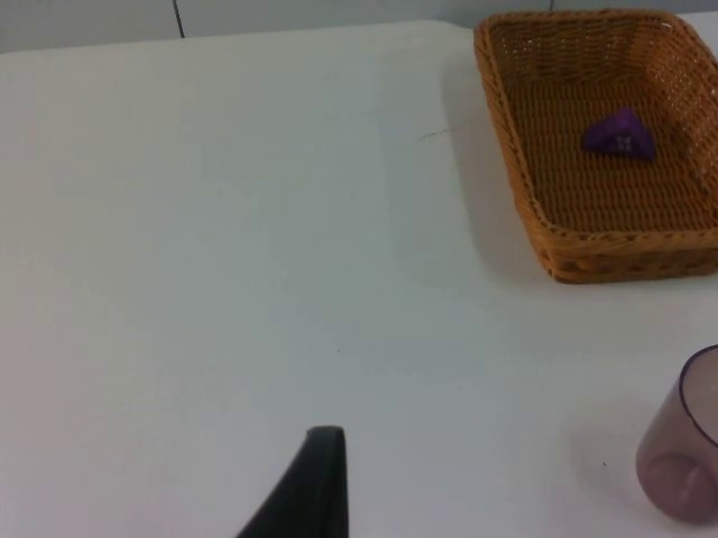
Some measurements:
Give me the range from the camera to the block at pixel [618, 136]. Measure in cm. Round it. Answer in JSON. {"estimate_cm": 58}
Compute the depth of the translucent purple cup at pixel [687, 454] in camera coordinates. Measure in cm. Round it. Answer in JSON. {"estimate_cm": 35}
depth check: the surface at [430, 454] vs the basket at pixel [512, 136], which is farther
Answer in JSON. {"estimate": "basket at pixel [512, 136]"}
closer one? the surface at [554, 345] / the surface at [49, 196]
Answer in JSON. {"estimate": "surface at [554, 345]"}
Find the real distance, not the image one, between the surface at [147, 195] and the basket at pixel [512, 136]. Measure in cm. Round it. Answer in JSON. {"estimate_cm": 30}
Give the depth of the surface at [147, 195] relative to the camera. Measure in cm. Round it. Answer in JSON. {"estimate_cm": 58}
How far away does the surface at [325, 70] sit from the point where this was shot, in cm? Round it. Answer in JSON. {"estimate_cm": 71}
How far back from the lens is the surface at [128, 220], in cm? Round it. Answer in JSON. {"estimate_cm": 56}
